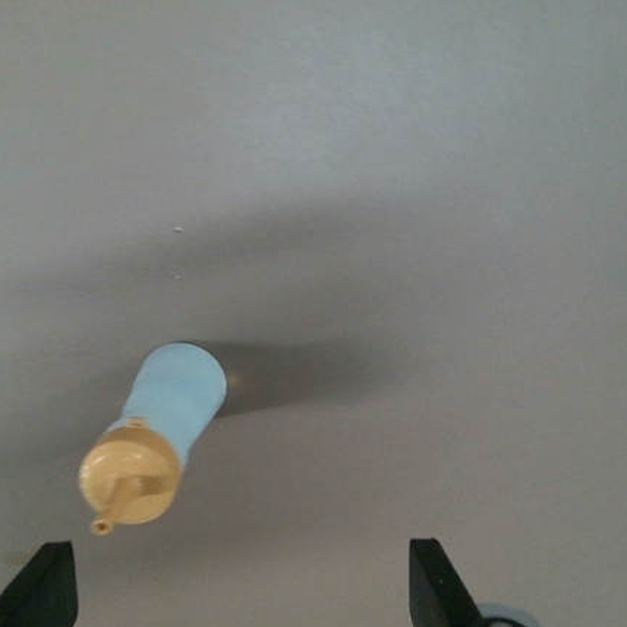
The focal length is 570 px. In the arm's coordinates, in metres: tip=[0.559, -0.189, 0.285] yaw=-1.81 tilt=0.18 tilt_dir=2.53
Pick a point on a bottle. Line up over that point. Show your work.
Bottle: at (134, 469)
Where the gripper would land: (288, 311)
Offset right in the picture ≈ -0.079 m
Offset up in the picture ≈ -0.052 m
Picture right, in the arm's axes = (cos(yaw), sin(yaw)) = (cos(-1.81), sin(-1.81)) = (-0.237, -0.972)
Picture up, in the arm's axes = (-sin(yaw), cos(yaw)) = (0.972, -0.237)
Move = offset right · picture right + offset up · picture up = -0.079 · (-0.237, -0.972) + (-0.052) · (0.972, -0.237) = (-0.032, 0.089) m
New position = tip + move = (0.559, -0.189) + (-0.032, 0.089) = (0.527, -0.100) m
Distance to move = √((-0.032)² + 0.089²) = 0.095 m
Lined up before the move (within 0.02 m)? 0.095 ≥ 0.02, so no
